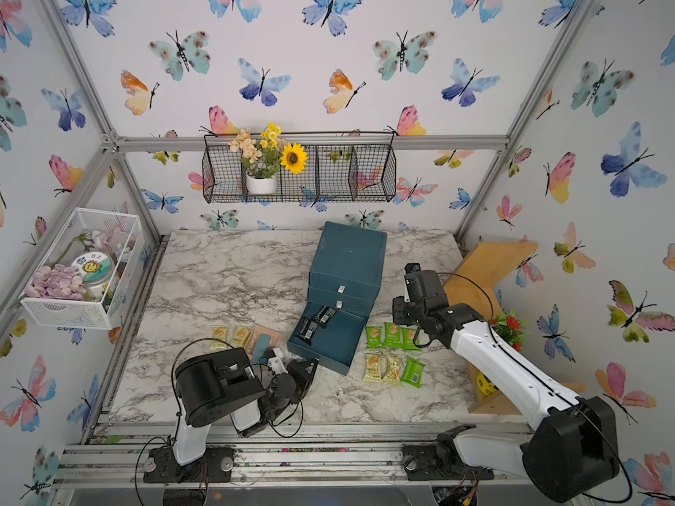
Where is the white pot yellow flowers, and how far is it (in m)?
(265, 153), 0.869 m
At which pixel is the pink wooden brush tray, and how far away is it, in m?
(259, 339), 0.951 m
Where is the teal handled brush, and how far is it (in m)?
(262, 345), 0.934 m
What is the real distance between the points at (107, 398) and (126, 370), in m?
0.083
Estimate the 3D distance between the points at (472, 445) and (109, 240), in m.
0.922
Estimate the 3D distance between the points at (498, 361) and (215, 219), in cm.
100.2
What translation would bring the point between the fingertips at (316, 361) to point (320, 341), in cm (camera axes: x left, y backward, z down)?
-1.7, -6.5, -4.0
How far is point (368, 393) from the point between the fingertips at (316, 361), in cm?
16.4
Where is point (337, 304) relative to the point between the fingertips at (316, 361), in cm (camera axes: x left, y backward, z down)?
-6.1, -1.7, -15.7
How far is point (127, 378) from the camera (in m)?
0.889
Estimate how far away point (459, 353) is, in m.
0.566
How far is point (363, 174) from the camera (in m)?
1.015
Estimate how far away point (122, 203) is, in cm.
105.3
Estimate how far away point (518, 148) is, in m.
0.942
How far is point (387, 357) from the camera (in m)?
0.896
